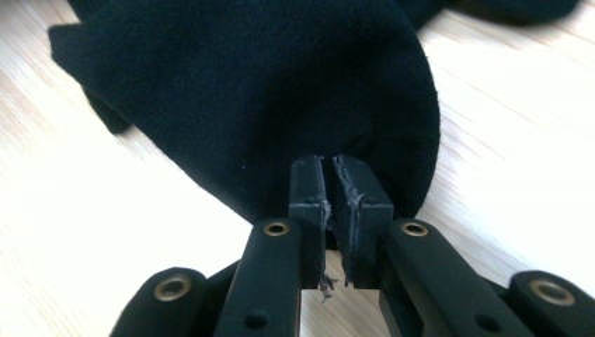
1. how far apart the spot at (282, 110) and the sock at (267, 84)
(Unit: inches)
0.8in.
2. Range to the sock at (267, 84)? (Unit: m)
0.110m.
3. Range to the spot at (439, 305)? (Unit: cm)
4.9cm.
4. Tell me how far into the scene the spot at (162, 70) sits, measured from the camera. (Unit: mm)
100mm.
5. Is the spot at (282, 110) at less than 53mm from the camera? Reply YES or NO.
NO.
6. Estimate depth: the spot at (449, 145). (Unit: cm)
11.2cm.
